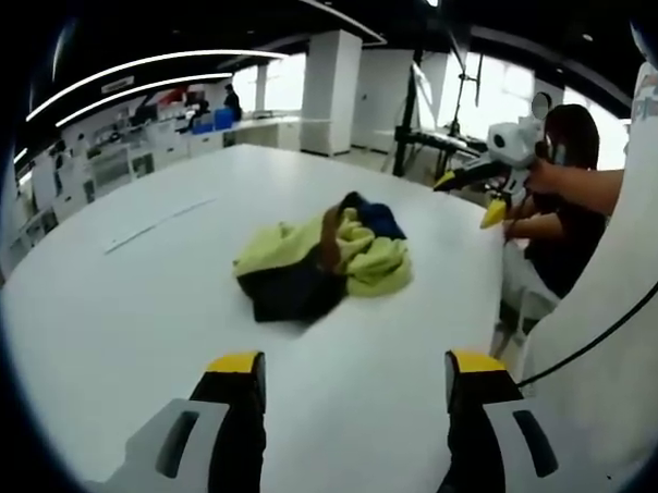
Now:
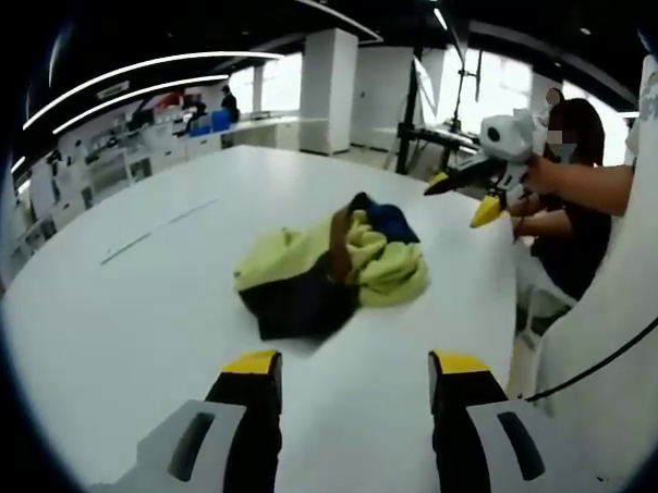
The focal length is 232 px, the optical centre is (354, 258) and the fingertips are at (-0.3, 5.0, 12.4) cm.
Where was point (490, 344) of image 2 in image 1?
[472, 335]
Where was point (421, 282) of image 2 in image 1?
[405, 275]
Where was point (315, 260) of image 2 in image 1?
[307, 252]
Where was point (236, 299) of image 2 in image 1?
[234, 284]
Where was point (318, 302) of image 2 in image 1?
[309, 289]
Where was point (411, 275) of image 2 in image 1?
[395, 268]
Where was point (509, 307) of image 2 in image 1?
[492, 301]
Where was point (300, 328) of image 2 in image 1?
[292, 311]
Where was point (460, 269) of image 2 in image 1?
[445, 265]
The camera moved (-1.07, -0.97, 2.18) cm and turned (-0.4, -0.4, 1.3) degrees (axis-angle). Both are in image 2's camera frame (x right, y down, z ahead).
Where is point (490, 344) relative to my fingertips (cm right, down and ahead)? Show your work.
Match in image 1: (472, 335)
Lens distortion: too large to triangulate
Depth ≈ 20.1 cm
Right of the camera ≈ 14.3 cm
Down from the camera ≈ 9.1 cm
Offset = (right, down, depth) - fingertips = (14.3, 9.1, 20.1) - (-0.3, 5.0, 12.4) = (14.6, 4.1, 7.7) cm
Between the fingers? no
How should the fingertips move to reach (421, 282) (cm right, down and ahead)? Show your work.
Match in image 1: (405, 275)
Lens distortion: small
Without the rotation = (405, 275) rotated by (0.4, 0.4, -1.3) degrees = (407, 272)
Shift in x = 407 - 421 = -14 px
Pixels from centre = 407 - 354 = 53 px
Depth = (focal length * move right - pixels from centre * move ahead) / shift = (232 * (-1.07) - 53 * 2.18) / (-14) = (-248.24 - 115.54) / (-14) = -363.78 / (-14) = 26.0 cm
Right of the camera ≈ 7.7 cm
Down from the camera ≈ 2.8 cm
Offset = (right, down, depth) - fingertips = (7.7, 2.8, 26.0) - (-0.3, 5.0, 12.4) = (8.0, -2.2, 13.6) cm
Between the fingers? no
